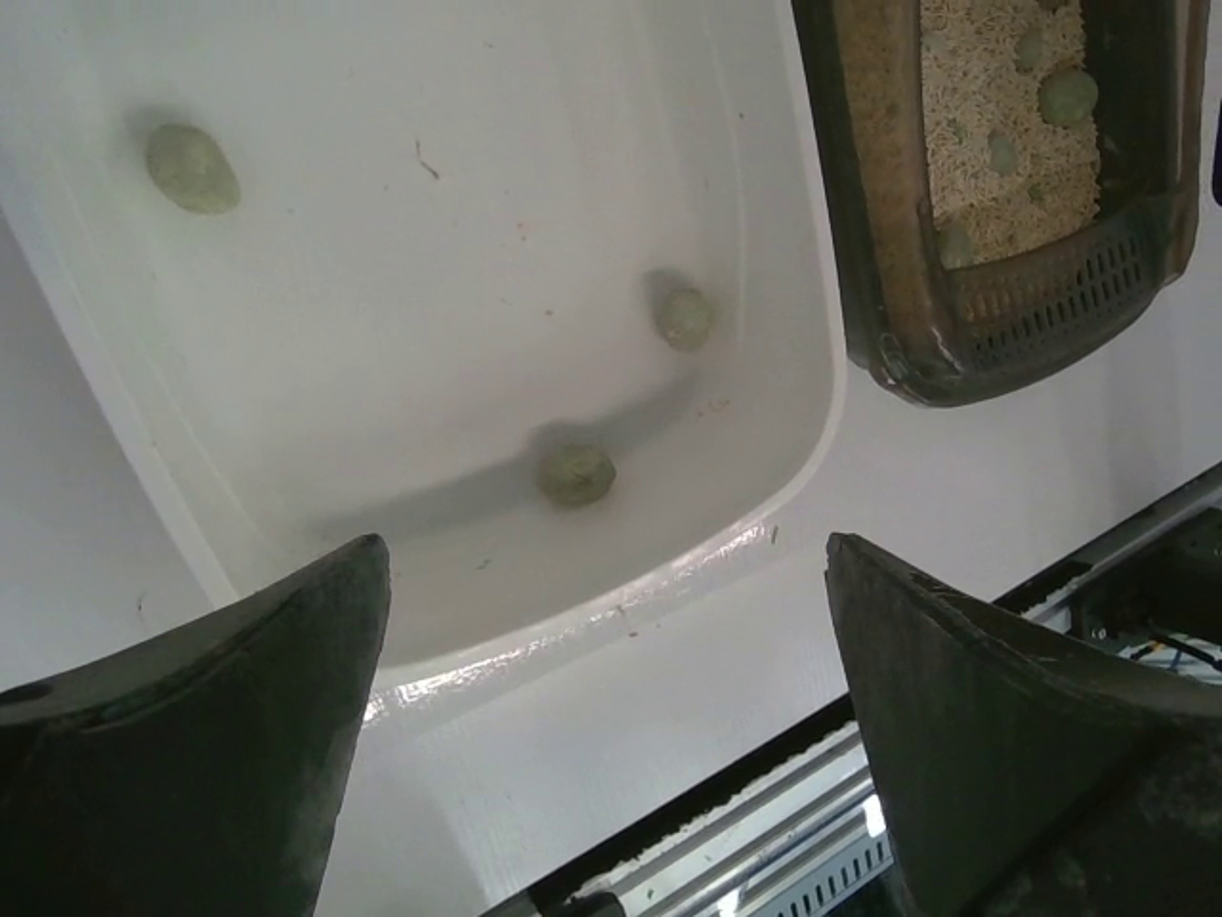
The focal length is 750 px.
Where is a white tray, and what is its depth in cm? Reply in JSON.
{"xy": [325, 363], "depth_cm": 31.3}
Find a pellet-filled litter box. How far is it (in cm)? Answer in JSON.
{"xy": [1012, 142], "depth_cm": 44.5}
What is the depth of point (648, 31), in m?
0.350
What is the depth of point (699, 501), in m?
0.346
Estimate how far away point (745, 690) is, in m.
0.445
